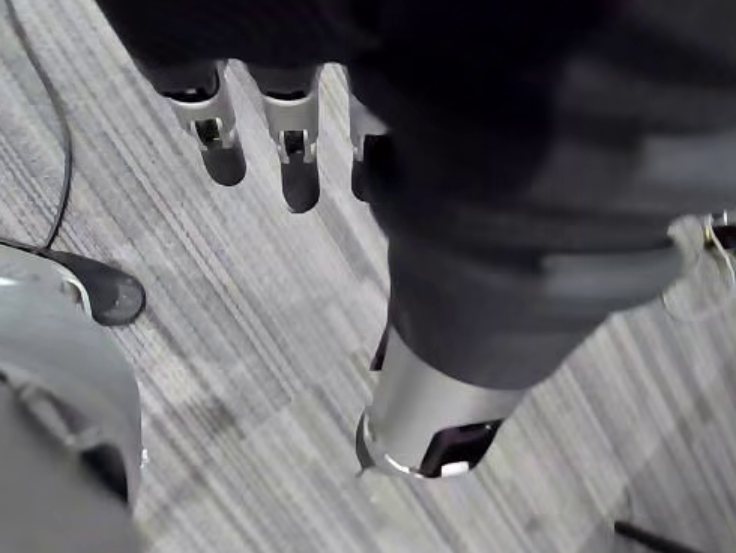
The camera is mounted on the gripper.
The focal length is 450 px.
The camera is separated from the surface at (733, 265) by 1.078 metres.
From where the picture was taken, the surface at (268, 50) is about 0.085 metres away.
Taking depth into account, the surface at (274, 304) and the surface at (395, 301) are 0.576 metres apart.
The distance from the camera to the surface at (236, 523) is 0.627 metres.
